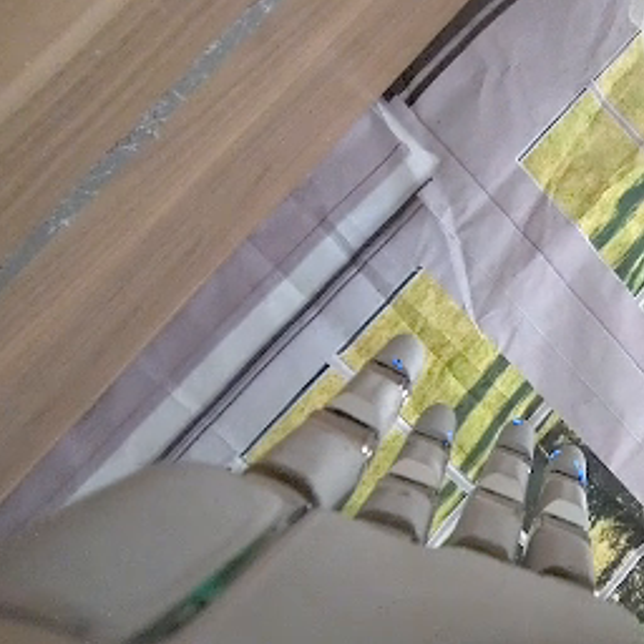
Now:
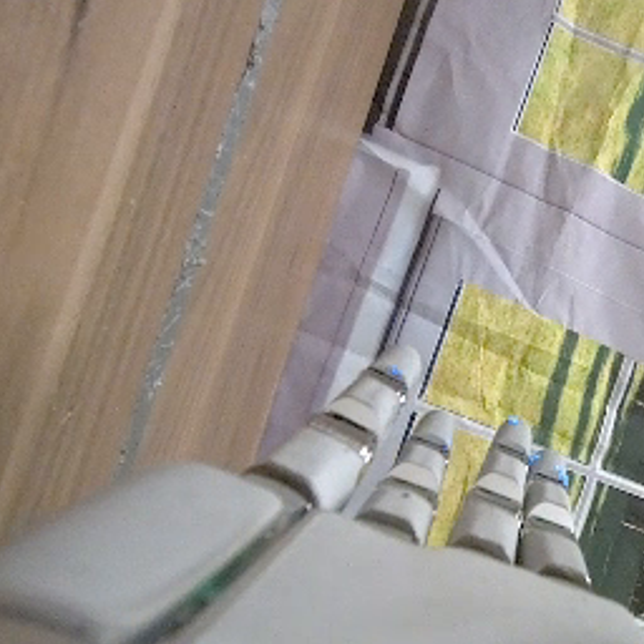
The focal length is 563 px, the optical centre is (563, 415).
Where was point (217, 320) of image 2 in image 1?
[155, 194]
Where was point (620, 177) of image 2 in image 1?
[596, 243]
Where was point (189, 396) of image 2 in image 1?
[98, 249]
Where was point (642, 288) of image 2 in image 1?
[581, 348]
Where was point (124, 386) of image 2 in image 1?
[25, 208]
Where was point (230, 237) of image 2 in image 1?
[197, 127]
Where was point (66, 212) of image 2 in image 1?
[20, 32]
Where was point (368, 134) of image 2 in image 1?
[385, 100]
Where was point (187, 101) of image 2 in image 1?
out of view
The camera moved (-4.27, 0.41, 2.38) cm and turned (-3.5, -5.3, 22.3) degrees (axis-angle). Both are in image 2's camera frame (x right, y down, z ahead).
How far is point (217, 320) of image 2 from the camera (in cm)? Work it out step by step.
Match in image 1: (155, 194)
Lens distortion: small, but non-square pixels can throw off triangulation
Depth by eye ≈ 34.3 cm
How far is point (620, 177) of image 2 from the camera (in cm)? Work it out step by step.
Match in image 1: (596, 243)
Lens distortion: small, but non-square pixels can throw off triangulation
Depth by eye ≈ 58.5 cm
